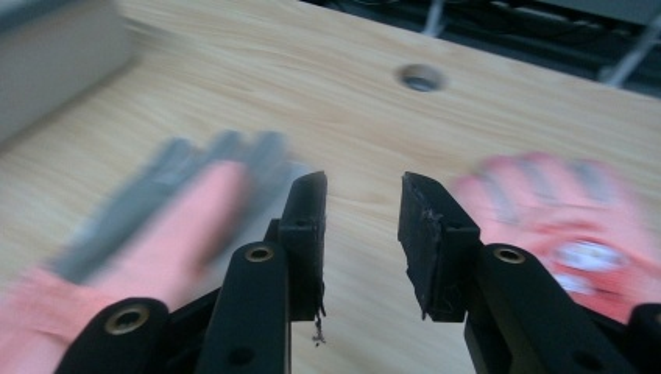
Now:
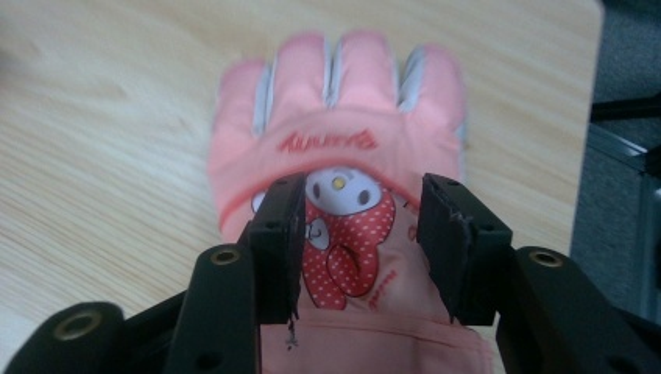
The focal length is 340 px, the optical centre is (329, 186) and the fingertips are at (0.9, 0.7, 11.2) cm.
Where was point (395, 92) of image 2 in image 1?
[588, 194]
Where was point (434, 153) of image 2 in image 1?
[631, 231]
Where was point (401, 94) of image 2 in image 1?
[593, 195]
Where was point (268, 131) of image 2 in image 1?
[518, 221]
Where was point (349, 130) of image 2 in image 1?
[576, 218]
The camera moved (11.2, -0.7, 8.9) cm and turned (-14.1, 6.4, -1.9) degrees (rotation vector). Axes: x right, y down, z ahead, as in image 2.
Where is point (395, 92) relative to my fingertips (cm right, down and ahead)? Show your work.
In image 1: (588, 194)
Lens distortion: small
Corrected for the turn = (588, 194) rotated by (14.1, -6.4, 1.9) degrees = (538, 119)
Disparity in x = 538 - 395 = 143 px
Pixels from centre = 538 - 329 = 209 px
Depth = (focal length · move right - pixels from centre · move ahead) / disparity = (340 · 11.2 - 209 · 8.9) / 143 = (3808 - 1860.1) / 143 = 1947.9 / 143 = 13.6 cm
Right of the camera = (x - centre x) · depth / focal length = (395 - 329) · 13.6 / 340 = 2.6 cm
Down from the camera = (y - centre y) · depth / focal length = (92 - 186) · 13.6 / 340 = -3.8 cm
Offset = (right, down, depth) - fingertips = (2.6, -3.8, 13.6) - (0.9, 0.7, 11.2) = (1.7, -4.5, 2.4) cm
Between the fingers? no
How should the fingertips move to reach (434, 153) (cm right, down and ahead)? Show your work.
In image 1: (631, 231)
Lens distortion: small
Corrected for the turn = (631, 231) rotated by (14.1, -6.4, 1.9) degrees = (568, 155)
Disparity in x = 568 - 434 = 134 px
Pixels from centre = 568 - 329 = 239 px
Depth = (focal length · move right - pixels from centre · move ahead) / disparity = (340 · 11.2 - 239 · 8.9) / 134 = (3808 - 2127.1) / 134 = 1680.9 / 134 = 12.5 cm
Right of the camera = (x - centre x) · depth / focal length = (434 - 329) · 12.5 / 340 = 3.9 cm
Down from the camera = (y - centre y) · depth / focal length = (153 - 186) · 12.5 / 340 = -1.2 cm
Offset = (right, down, depth) - fingertips = (3.9, -1.2, 12.5) - (0.9, 0.7, 11.2) = (3.0, -1.9, 1.3) cm
Between the fingers? no
